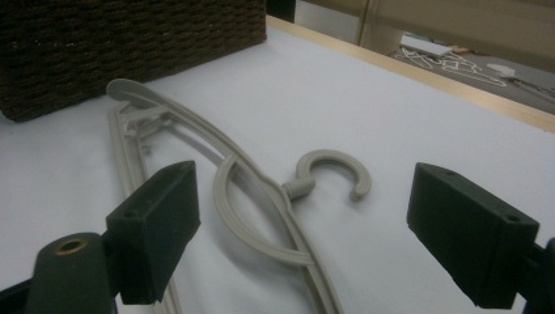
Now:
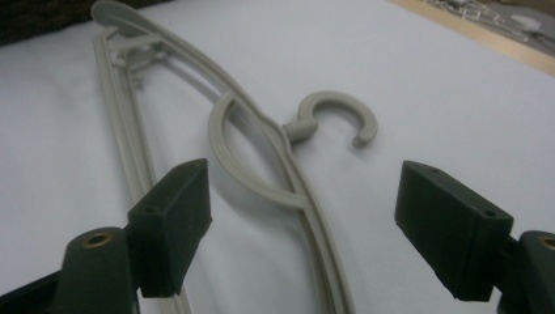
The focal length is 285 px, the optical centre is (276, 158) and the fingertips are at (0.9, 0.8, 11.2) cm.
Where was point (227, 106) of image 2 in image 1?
[230, 168]
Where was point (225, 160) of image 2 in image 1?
[229, 220]
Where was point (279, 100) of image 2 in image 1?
[278, 160]
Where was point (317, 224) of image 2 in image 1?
[319, 279]
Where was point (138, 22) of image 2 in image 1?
[148, 96]
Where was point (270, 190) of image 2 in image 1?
[273, 248]
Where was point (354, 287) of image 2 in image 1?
out of view
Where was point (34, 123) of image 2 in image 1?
[49, 191]
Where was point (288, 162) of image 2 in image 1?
[289, 220]
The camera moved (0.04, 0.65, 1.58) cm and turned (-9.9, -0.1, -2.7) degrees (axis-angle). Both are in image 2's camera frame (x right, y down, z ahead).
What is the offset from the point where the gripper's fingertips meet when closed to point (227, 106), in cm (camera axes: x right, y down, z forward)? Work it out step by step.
In image 1: (230, 168)
Lens distortion: small, but the parallax is too slight for a reliable depth
Estimated depth ≈ 23.1 cm
Right of the camera = (x − centre x) × depth / focal length = (227 − 276) × 23.1 / 285 = -4.0 cm
Down from the camera = (y − centre y) × depth / focal length = (106 − 158) × 23.1 / 285 = -4.2 cm
From the fingertips = (right, down, depth) − fingertips = (-4.0, -4.2, 23.1) − (0.9, 0.8, 11.2) = (-4.9, -5.0, 11.9) cm
Would the fingertips close on that exact spot? no
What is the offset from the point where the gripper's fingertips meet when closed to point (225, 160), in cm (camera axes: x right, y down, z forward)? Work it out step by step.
In image 1: (229, 220)
Lens distortion: small
Without the rotation = (229, 220) rotated by (9.9, 0.1, 2.7) degrees = (229, 168)
Shift in y = 168 − 160 = 8 px, too small to triangulate
Estimated depth ≈ 19.7 cm
Right of the camera = (x − centre x) × depth / focal length = (225 − 276) × 19.7 / 285 = -3.5 cm
Down from the camera = (y − centre y) × depth / focal length = (160 − 158) × 19.7 / 285 = 0.1 cm
From the fingertips = (right, down, depth) − fingertips = (-3.5, 0.1, 19.7) − (0.9, 0.8, 11.2) = (-4.4, -0.7, 8.5) cm
Would the fingertips close on that exact spot? no
